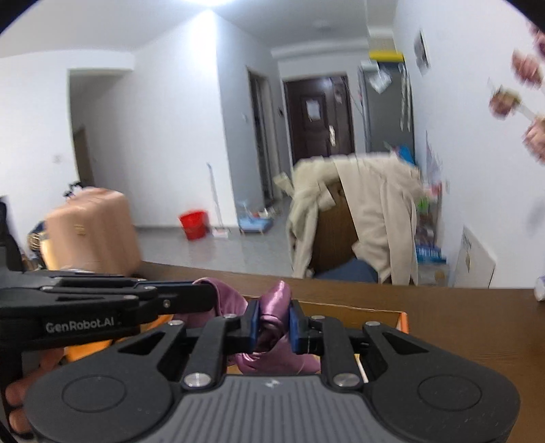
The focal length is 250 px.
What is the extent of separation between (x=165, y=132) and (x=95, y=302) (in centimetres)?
317.5

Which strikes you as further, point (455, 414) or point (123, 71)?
point (123, 71)

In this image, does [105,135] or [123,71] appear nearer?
[123,71]

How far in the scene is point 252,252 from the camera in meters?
2.425

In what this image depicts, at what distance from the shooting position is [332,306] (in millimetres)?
327

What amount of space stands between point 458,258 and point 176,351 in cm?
145.5

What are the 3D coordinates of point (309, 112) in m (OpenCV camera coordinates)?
(0.621, -2.358, 4.015)

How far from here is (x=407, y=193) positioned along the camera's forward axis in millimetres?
799

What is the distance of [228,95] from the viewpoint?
2.447 m

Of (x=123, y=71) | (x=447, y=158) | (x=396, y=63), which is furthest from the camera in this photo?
(x=123, y=71)

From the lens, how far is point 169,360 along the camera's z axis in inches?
2.65

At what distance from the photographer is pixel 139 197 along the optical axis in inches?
126.20

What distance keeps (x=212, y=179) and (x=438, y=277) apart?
2424 millimetres

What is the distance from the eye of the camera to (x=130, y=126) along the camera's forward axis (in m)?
2.763

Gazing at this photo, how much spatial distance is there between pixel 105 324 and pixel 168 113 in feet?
10.381

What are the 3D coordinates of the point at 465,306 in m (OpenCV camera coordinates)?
(0.349, 0.109, 0.358)

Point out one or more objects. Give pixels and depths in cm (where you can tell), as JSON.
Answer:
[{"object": "beige coat", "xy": [368, 218], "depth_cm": 88.7}, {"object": "red bucket", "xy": [193, 223], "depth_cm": 282.9}, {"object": "box", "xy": [382, 315]}, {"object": "peach suitcase", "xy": [92, 232], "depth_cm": 46.6}, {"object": "pink cloth", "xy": [274, 307], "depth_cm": 13.1}]

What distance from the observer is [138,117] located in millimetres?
2670
